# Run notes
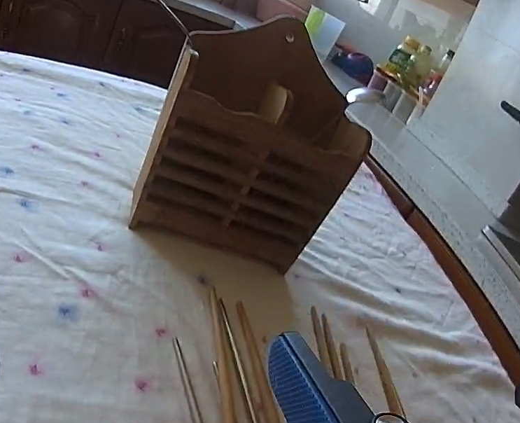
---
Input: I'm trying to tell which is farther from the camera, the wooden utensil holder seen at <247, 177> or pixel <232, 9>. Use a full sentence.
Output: Of the wooden utensil holder seen at <247, 177> and pixel <232, 9>, the more remote from the camera is pixel <232, 9>.
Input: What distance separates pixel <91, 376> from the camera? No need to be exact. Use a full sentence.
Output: Pixel <91, 376> appears at a camera distance of 20 cm.
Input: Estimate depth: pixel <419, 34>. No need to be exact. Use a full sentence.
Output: From the lens, pixel <419, 34> is about 135 cm away.
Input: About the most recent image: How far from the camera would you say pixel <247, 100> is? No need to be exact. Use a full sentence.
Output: The z-distance from the camera to pixel <247, 100> is 34 cm.
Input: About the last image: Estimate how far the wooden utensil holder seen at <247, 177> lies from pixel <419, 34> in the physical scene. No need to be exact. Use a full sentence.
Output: The Euclidean distance from pixel <419, 34> to the wooden utensil holder seen at <247, 177> measures 132 cm.
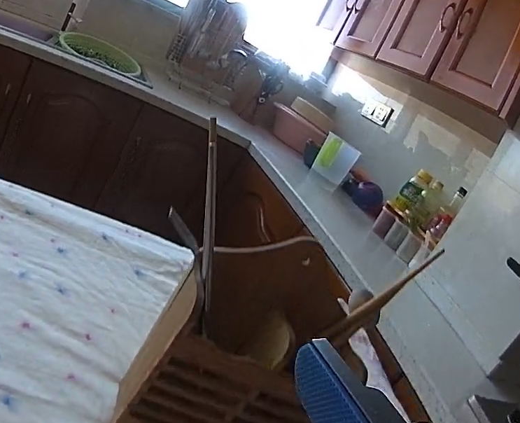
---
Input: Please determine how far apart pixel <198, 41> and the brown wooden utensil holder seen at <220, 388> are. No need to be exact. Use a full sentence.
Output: The distance separating pixel <198, 41> and the brown wooden utensil holder seen at <220, 388> is roughly 145 cm.
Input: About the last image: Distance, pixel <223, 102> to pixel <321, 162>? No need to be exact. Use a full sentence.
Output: Pixel <223, 102> and pixel <321, 162> are 56 cm apart.
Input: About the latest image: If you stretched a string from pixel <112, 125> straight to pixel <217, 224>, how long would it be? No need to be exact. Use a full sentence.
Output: The distance separating pixel <112, 125> and pixel <217, 224> is roughly 45 cm.
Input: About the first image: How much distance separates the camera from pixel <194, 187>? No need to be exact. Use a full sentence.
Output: The range from the camera to pixel <194, 187> is 31 cm.
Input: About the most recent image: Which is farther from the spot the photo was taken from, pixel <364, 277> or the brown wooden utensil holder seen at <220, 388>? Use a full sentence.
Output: Measured from the camera, the farther of pixel <364, 277> and the brown wooden utensil holder seen at <220, 388> is pixel <364, 277>.
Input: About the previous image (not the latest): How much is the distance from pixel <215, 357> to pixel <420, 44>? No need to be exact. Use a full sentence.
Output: The distance of pixel <215, 357> from pixel <420, 44> is about 137 cm.
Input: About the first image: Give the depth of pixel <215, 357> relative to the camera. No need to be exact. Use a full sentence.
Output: From where the picture was taken, pixel <215, 357> is about 26 cm away.
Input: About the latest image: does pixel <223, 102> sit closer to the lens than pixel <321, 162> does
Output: No
